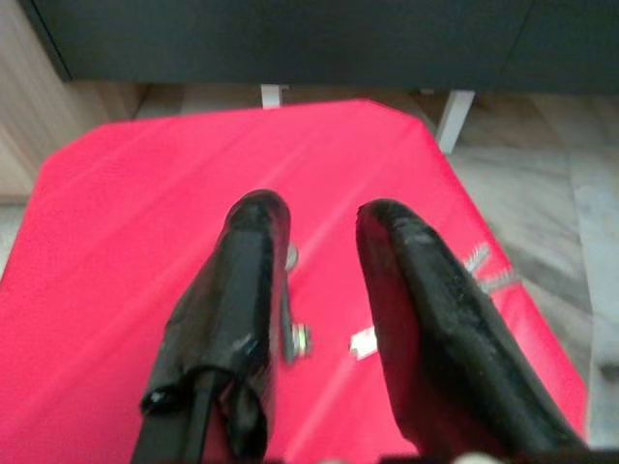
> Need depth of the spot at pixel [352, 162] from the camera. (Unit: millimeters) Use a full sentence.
The spot at pixel [352, 162] has a depth from the camera of 257mm.
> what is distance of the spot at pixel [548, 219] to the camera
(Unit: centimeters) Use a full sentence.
The spot at pixel [548, 219] appears at a camera distance of 79.1cm.
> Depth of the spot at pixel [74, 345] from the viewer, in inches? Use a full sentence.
Along the camera's viewing axis, the spot at pixel [74, 345] is 7.0in out.
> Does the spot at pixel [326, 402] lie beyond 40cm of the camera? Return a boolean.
false
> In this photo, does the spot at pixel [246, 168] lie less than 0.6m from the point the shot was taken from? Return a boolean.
true
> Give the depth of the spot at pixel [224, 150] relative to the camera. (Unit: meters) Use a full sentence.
In camera coordinates, the spot at pixel [224, 150] has a depth of 0.267m.
